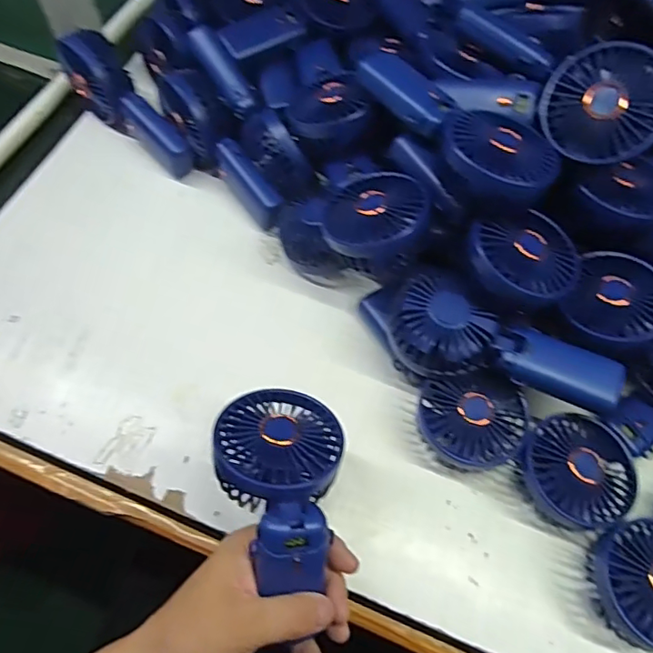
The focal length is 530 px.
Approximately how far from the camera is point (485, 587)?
15.97 inches

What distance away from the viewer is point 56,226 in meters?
0.544

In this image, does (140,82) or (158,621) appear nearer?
(158,621)

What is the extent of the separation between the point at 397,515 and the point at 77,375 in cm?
29.8

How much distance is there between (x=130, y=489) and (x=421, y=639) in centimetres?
25.5

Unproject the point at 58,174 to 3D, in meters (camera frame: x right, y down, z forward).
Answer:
(-0.287, -0.163, 0.574)

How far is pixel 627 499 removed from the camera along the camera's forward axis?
1.340 ft

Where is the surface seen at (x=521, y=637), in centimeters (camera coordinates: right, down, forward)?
(14.3, 22.8, 39.2)

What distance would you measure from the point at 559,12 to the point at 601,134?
0.195 metres

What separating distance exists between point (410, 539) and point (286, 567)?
14.1 cm

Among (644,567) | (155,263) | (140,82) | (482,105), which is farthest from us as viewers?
(140,82)

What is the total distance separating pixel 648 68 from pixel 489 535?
0.367 metres

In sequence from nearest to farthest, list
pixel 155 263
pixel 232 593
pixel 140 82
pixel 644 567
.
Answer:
pixel 232 593 < pixel 644 567 < pixel 155 263 < pixel 140 82

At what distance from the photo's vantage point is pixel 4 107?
2.143 ft

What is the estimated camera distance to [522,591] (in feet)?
1.335

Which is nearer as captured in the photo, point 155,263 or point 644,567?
point 644,567

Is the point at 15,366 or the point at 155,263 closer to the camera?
the point at 15,366

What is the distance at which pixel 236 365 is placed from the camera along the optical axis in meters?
0.478

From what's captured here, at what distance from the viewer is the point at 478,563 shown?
0.413 meters

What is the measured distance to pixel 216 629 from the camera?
11.76 inches

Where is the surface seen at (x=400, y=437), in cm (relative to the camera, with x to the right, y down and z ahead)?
(6.3, 9.4, 45.5)

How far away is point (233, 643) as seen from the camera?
0.963 ft

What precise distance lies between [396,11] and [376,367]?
0.381m
